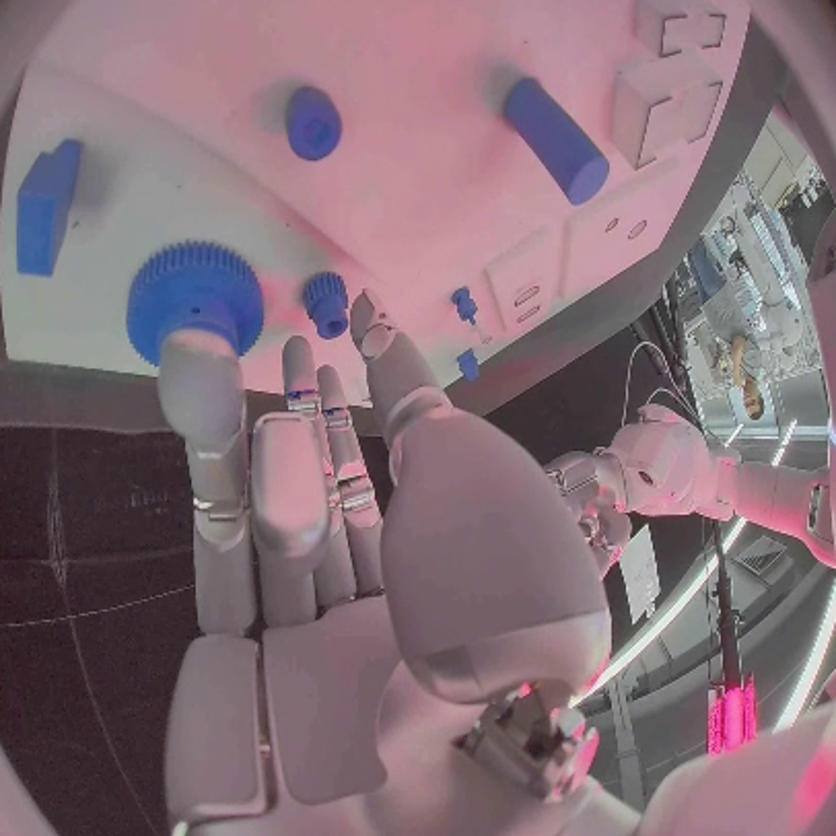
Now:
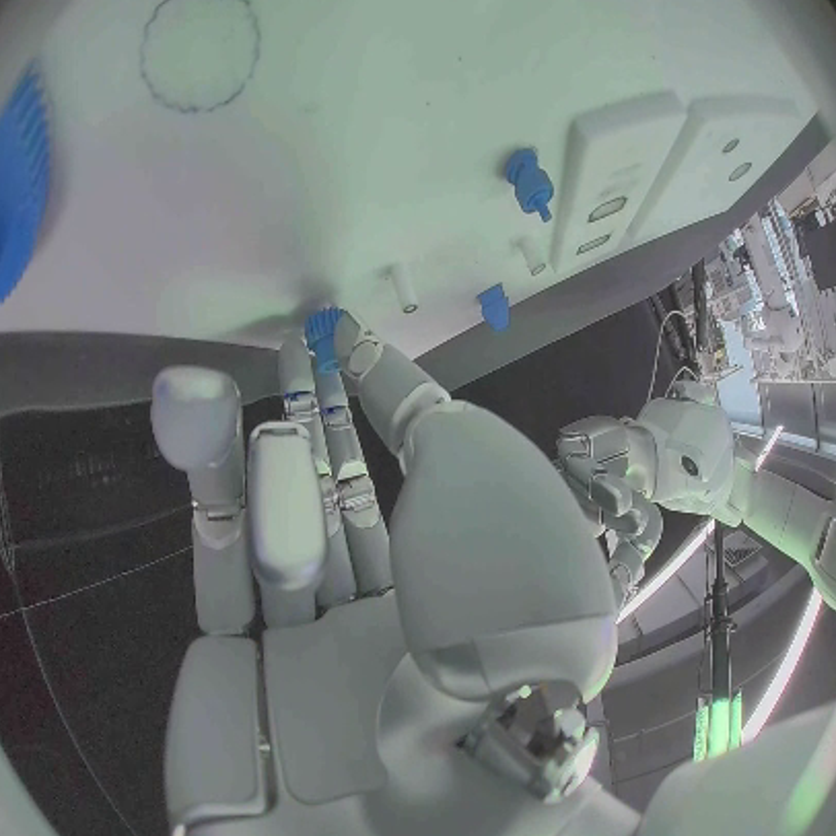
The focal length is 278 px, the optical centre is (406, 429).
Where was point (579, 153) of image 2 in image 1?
[490, 281]
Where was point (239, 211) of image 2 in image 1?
[325, 337]
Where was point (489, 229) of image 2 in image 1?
[449, 325]
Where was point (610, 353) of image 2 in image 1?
[594, 385]
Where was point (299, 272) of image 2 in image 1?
[346, 361]
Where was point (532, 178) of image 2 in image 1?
[463, 303]
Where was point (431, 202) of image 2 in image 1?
[413, 322]
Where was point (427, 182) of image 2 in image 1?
[410, 314]
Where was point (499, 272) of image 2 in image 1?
[465, 344]
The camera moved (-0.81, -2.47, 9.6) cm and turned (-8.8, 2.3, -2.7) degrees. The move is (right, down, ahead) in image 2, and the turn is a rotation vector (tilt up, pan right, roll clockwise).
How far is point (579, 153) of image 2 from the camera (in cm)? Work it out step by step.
In image 1: (490, 281)
Lens distortion: too large to triangulate
Depth by eye: about 7.2 cm
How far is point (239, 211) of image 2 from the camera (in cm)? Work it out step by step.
In image 1: (325, 337)
Lens distortion: too large to triangulate
Depth by eye: about 6.1 cm
